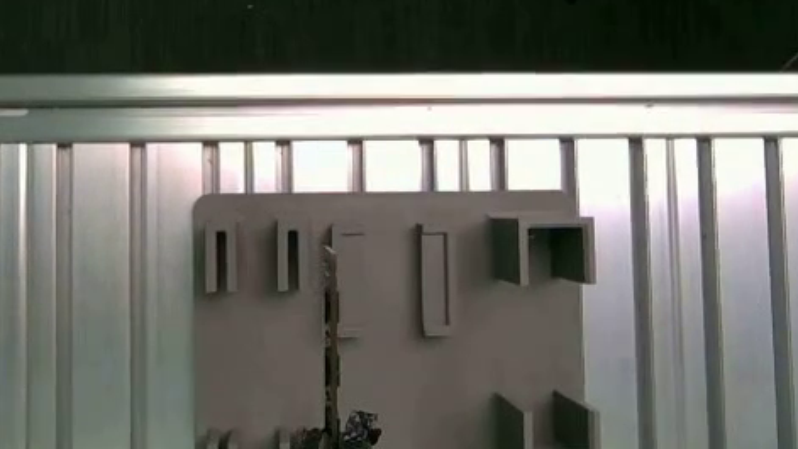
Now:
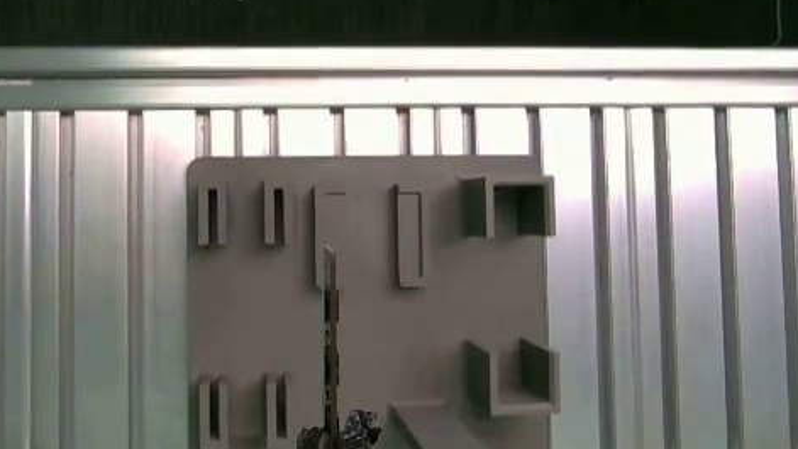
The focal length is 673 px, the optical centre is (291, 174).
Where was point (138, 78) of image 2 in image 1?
[141, 108]
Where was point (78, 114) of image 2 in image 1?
[77, 146]
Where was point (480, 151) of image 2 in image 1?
[510, 186]
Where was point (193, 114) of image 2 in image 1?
[200, 146]
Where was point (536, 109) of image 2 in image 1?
[570, 140]
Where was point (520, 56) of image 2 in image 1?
[554, 83]
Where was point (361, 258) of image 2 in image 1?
[382, 304]
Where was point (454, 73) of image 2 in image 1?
[482, 101]
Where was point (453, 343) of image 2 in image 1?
[481, 397]
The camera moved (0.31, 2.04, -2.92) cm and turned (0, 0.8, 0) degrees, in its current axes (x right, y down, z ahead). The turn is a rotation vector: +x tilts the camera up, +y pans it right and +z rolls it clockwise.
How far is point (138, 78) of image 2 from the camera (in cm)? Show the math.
In image 1: (141, 108)
Lens distortion: small
Corrected for the turn = (141, 108) rotated by (0, -0.8, 0) degrees = (131, 108)
Shift in y = 108 - 78 = 30 px
Pixels from centre = 108 - 174 = -66 px
Depth = (focal length · move down - pixels from centre · move ahead) / shift = (673 · 2.04 - (-66) · (-2.92)) / 30 = (1372.92 - 192.72) / 30 = 1180.2 / 30 = 39.3 cm
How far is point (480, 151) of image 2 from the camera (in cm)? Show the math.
In image 1: (510, 186)
Lens distortion: small
Corrected for the turn = (510, 186) rotated by (0, -0.8, 0) degrees = (500, 186)
Shift in y = 186 - 151 = 35 px
Pixels from centre = 186 - 174 = 12 px
Depth = (focal length · move down - pixels from centre · move ahead) / shift = (673 · 2.04 - 12 · (-2.92)) / 35 = (1372.92 - (-35.04)) / 35 = 1407.96 / 35 = 40.2 cm
